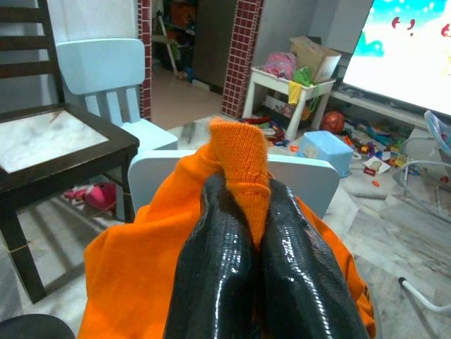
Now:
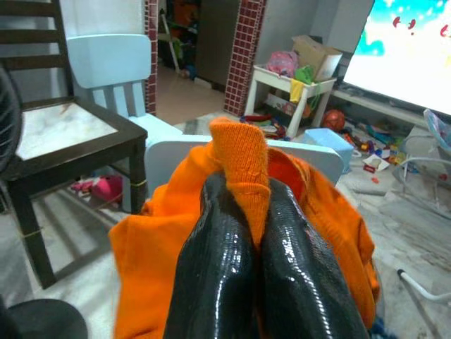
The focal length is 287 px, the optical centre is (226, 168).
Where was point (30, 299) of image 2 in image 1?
[19, 315]
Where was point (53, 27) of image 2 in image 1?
[42, 33]
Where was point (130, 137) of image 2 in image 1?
[120, 146]
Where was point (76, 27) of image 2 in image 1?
[66, 33]
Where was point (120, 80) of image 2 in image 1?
[113, 86]
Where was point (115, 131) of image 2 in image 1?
[106, 139]
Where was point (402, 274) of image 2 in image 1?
[403, 282]
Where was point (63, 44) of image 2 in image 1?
[52, 50]
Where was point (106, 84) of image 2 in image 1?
[99, 90]
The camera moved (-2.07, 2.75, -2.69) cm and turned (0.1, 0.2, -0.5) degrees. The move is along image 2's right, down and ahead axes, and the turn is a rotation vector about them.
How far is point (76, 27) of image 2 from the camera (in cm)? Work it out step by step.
Match in image 1: (66, 33)
Lens distortion: small
Without the rotation = (66, 33) rotated by (-0.1, -0.2, 0.5) degrees = (66, 32)
Disparity in x = 66 − 76 = -10 px
Pixels from centre = 66 − 226 = -160 px
Depth = (focal length × move right − pixels from centre × move ahead) / disparity = (287 × (-2.07) − (-160) × (-2.69)) / (-10) = (-594.09 − 430.4) / (-10) = -1024.49 / (-10) = 102.4 cm
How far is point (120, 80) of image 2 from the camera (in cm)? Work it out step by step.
Match in image 1: (113, 86)
Lens distortion: small
Without the rotation = (113, 86) rotated by (-0.1, -0.2, 0.5) degrees = (113, 85)
Disparity in x = 113 − 120 = -7 px, too small to triangulate
Depth ≈ 119.3 cm
